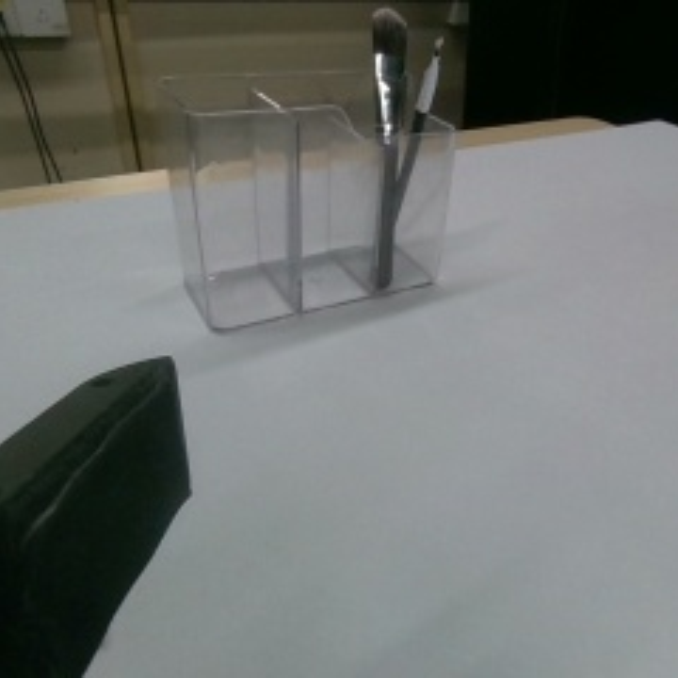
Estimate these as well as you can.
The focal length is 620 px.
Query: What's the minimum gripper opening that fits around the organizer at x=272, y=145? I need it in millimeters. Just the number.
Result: 129
